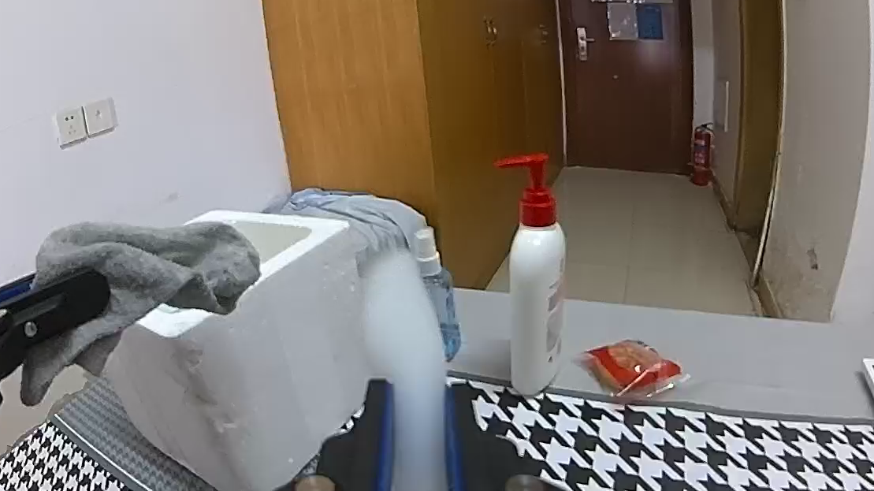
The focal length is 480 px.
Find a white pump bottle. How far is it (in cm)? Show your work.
Location: (535, 302)
Endpoints: (508, 275), (564, 271)
Size in the image = √((564 − 508)² + (275 − 271)²) = 56 px
True size ≈ 4.4 cm
Depth = focal length × true size / size in the image = 480 × 4.4 / 56 = 37.7 cm
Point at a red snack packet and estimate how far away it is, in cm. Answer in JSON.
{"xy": [633, 366], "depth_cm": 37.9}
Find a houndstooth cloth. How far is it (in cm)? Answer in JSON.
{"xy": [692, 467], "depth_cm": 29.6}
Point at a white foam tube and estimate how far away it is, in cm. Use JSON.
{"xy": [404, 349], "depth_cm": 12.5}
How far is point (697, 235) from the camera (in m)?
2.364
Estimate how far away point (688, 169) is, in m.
3.300
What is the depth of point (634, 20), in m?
2.987
